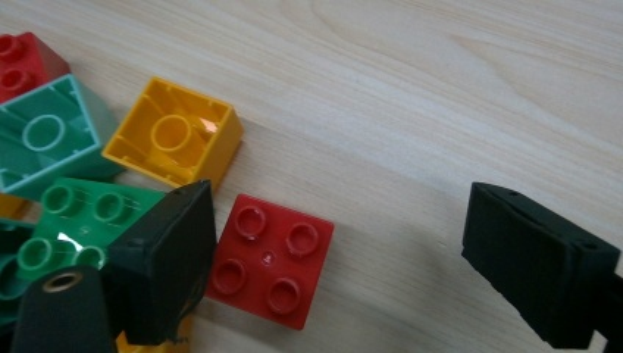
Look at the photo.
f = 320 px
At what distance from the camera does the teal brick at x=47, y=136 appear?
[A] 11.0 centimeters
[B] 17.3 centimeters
[A]
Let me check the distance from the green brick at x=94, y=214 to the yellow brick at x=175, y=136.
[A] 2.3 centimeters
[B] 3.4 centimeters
[B]
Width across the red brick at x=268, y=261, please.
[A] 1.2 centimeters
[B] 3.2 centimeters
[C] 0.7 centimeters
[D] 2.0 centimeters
[B]
